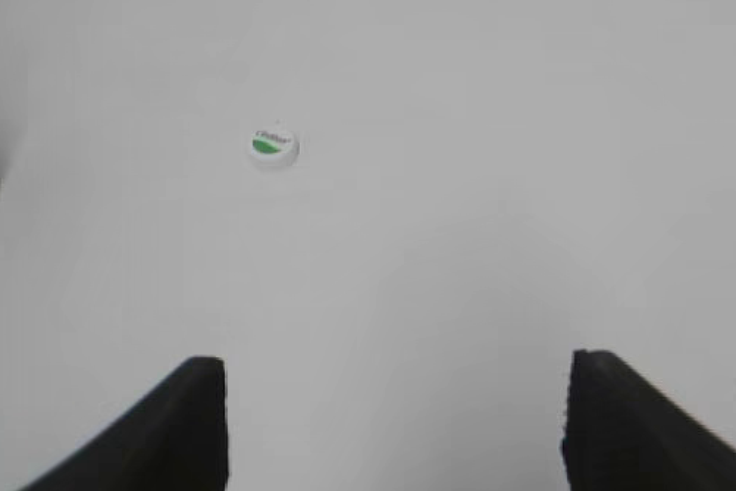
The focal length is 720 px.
the white cap near (275,147) left or right of hand = Left
the white cap near (275,147) forward separation from the gripper tips along the approach axis = 0.345 m
